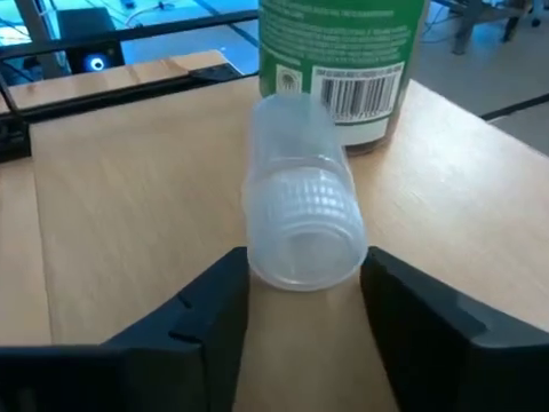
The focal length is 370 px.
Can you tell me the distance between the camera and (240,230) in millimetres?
122

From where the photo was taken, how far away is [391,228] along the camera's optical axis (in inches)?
4.83

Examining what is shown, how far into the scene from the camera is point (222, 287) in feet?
0.256

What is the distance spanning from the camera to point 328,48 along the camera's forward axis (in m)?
0.121

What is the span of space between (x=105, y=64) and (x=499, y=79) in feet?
7.792

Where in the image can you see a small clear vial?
(302, 208)

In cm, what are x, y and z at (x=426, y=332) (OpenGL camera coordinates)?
(3.0, -2.5, -7.3)

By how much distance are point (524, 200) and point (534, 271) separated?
34 millimetres

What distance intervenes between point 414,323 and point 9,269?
32.1 centimetres

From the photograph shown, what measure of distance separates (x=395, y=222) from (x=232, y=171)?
6.3cm

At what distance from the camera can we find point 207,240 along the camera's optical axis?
4.69 inches

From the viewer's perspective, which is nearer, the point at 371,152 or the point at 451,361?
the point at 451,361

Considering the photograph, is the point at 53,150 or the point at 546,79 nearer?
the point at 53,150

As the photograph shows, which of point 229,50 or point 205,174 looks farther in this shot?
point 229,50

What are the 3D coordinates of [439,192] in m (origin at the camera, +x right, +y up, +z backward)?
(0.061, 0.005, -0.135)

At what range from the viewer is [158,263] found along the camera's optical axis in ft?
0.369

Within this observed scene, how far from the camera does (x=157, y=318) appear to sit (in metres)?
0.065

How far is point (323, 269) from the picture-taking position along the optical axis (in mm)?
97
